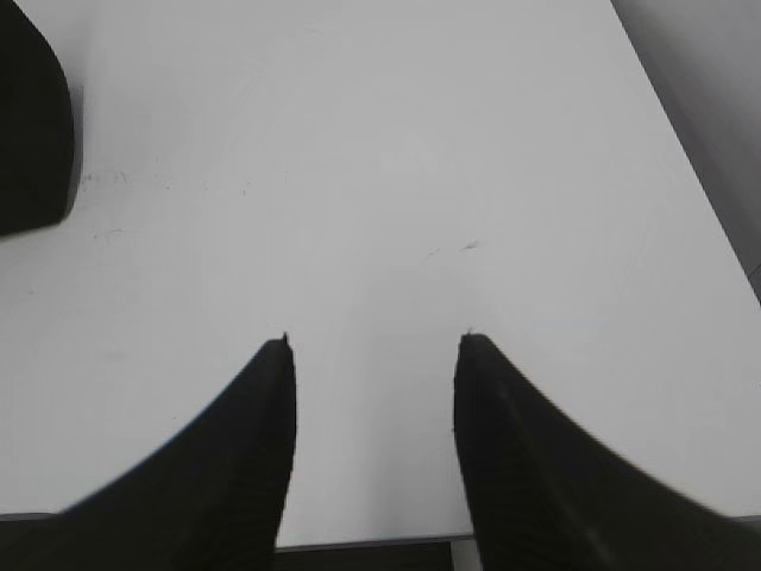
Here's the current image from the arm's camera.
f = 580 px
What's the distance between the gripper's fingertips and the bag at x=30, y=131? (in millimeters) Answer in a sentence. The bag at x=30, y=131 lies roughly 363 millimetres from the fingertips.
